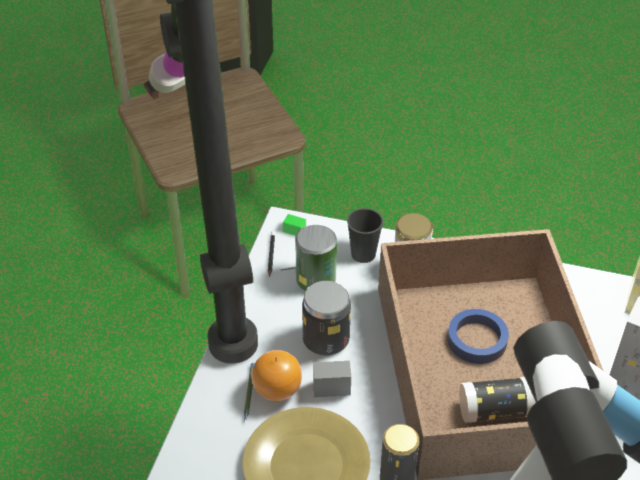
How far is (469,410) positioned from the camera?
5.305 ft

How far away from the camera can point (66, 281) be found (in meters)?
3.122

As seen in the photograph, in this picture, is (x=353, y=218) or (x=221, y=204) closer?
(x=221, y=204)

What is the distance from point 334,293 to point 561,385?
596 mm

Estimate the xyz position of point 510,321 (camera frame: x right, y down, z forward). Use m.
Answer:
(0.336, 0.144, 1.809)

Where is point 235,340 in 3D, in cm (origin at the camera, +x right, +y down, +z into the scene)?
(-14.2, 16.9, 172.6)

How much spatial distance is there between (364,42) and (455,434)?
2.721m

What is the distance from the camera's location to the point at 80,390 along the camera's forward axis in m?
2.836

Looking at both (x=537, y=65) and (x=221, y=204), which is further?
(x=537, y=65)

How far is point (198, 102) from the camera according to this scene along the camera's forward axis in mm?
1416

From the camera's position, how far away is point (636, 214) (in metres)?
3.333

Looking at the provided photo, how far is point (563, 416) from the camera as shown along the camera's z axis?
3.588 ft

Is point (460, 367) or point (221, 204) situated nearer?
point (221, 204)

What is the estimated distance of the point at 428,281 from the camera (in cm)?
185.5

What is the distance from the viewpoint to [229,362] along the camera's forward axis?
5.705 ft

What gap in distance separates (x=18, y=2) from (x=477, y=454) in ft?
10.852

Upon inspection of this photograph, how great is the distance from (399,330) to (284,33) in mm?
2607

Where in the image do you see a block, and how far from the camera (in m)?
(332, 378), 1.663 m

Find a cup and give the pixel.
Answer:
(364, 233)
